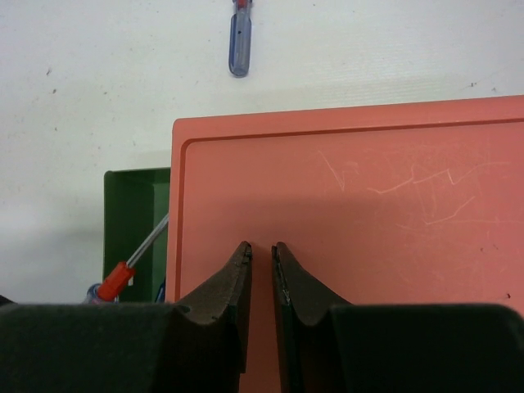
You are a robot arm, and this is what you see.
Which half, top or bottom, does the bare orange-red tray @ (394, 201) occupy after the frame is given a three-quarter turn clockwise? Top
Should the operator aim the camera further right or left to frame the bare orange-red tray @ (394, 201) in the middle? Right
